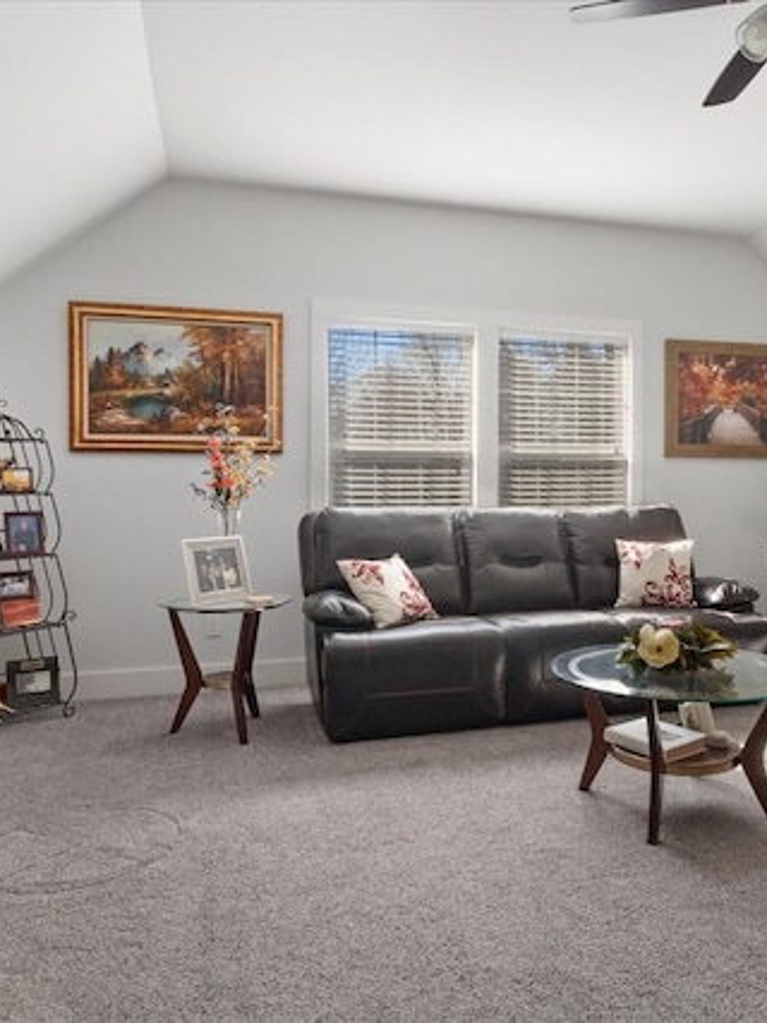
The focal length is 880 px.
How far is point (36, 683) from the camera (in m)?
4.164
